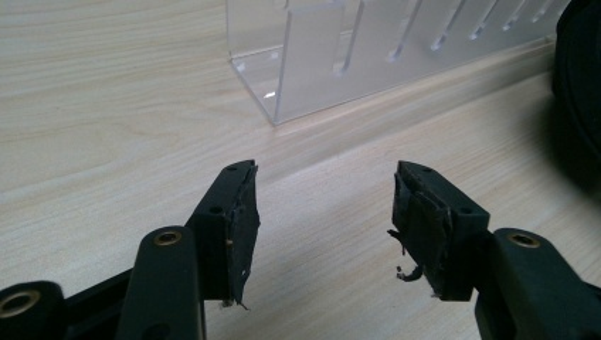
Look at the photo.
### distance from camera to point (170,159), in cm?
Looks like 15.5 cm.

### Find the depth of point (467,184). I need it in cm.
I'd estimate 17.6 cm.

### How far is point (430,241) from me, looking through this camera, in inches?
About 3.3 in from the camera.

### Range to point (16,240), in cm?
Close to 12.2 cm.

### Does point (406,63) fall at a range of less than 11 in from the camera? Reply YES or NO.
YES

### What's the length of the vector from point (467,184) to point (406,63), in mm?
The distance is about 84 mm.

